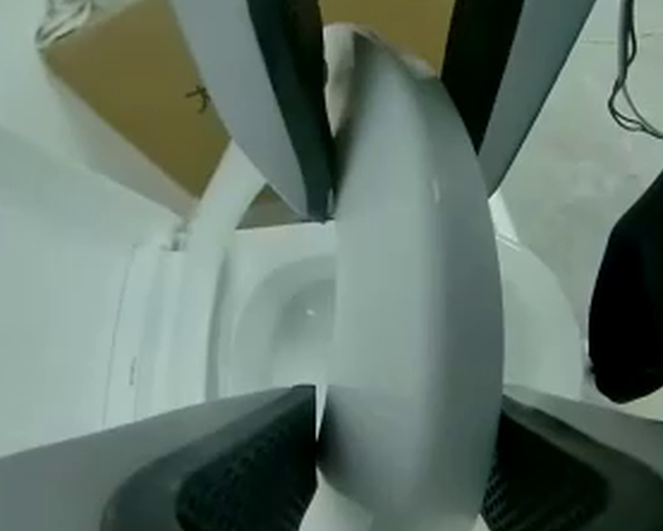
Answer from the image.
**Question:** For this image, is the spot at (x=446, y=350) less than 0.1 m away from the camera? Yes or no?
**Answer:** Yes

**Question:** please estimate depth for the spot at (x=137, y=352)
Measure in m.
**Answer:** 0.433 m

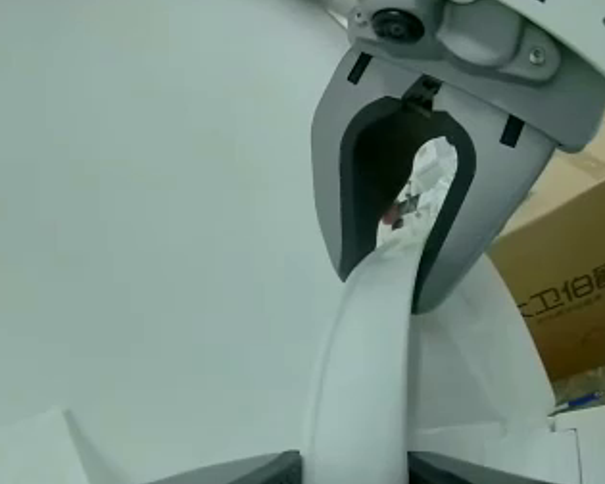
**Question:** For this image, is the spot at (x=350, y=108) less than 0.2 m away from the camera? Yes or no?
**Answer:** Yes

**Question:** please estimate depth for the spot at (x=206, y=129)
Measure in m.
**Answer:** 0.631 m

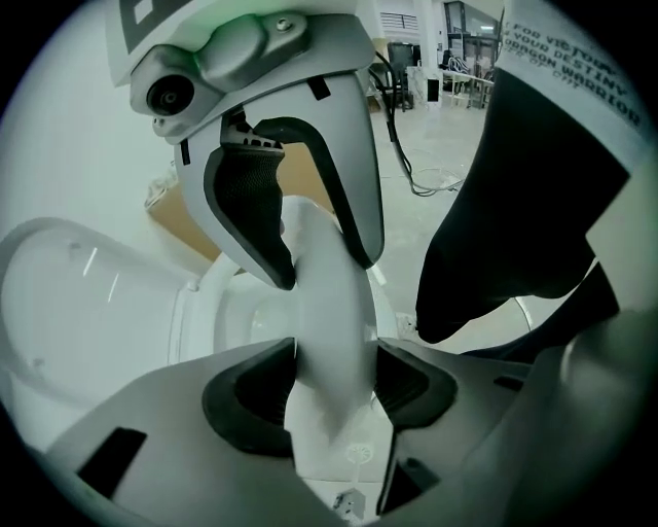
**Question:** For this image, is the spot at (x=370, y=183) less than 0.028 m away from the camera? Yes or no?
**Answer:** No

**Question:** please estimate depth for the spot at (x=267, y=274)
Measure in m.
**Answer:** 0.099 m

